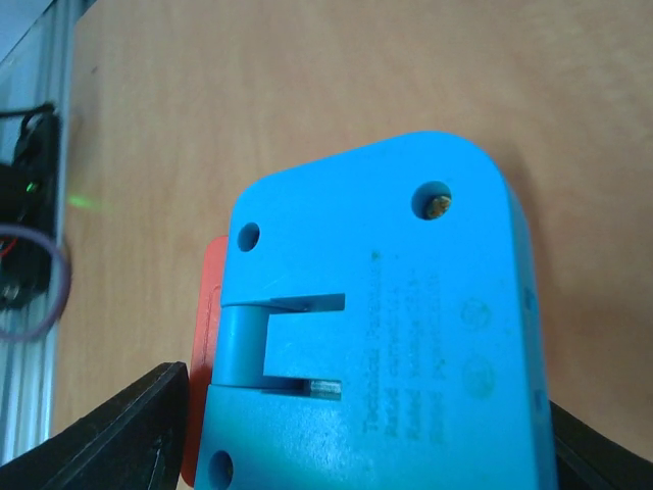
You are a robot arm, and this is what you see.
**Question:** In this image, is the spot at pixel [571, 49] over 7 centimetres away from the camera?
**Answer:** Yes.

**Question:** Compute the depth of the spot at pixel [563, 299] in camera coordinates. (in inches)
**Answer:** 5.4 inches.

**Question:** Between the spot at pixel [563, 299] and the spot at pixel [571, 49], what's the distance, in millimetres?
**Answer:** 100 millimetres.

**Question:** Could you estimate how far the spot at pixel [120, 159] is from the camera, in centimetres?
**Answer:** 32.5 centimetres.

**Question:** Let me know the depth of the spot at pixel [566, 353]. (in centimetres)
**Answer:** 13.4 centimetres.

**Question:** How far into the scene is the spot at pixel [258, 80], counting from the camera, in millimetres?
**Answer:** 257 millimetres.

